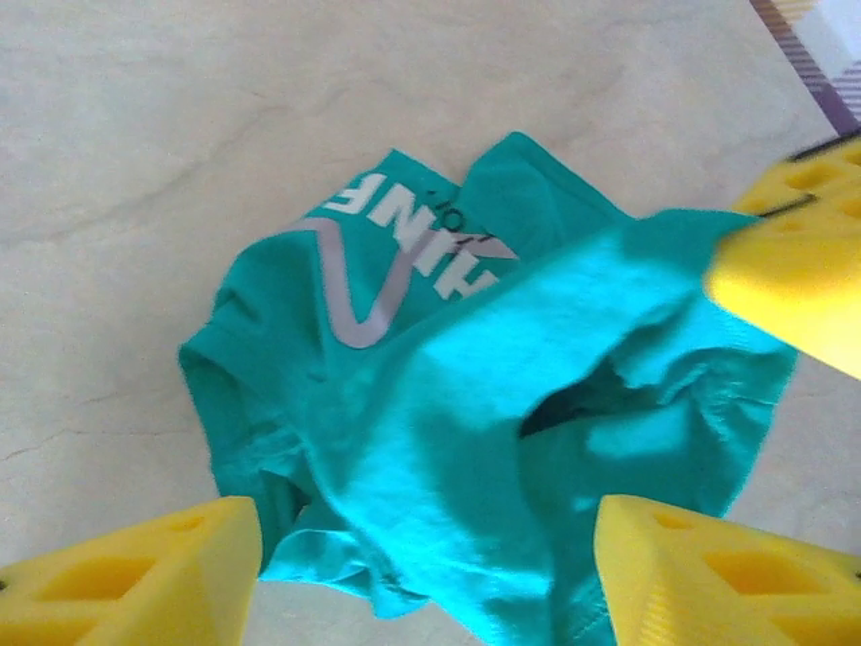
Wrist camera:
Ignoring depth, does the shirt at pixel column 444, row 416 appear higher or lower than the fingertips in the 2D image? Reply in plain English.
The shirt at pixel column 444, row 416 is higher in the 2D image.
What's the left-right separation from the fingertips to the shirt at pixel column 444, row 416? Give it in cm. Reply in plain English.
The side-to-side move that centers the gripper on the shirt at pixel column 444, row 416 is 0.5 centimetres right.
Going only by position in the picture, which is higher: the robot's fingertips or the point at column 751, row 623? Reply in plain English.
In the picture, the robot's fingertips appear higher than the point at column 751, row 623.
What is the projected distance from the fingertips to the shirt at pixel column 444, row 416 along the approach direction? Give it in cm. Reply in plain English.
Along the tool axis, the shirt at pixel column 444, row 416 sits beyond the tool tip by 5.3 centimetres.
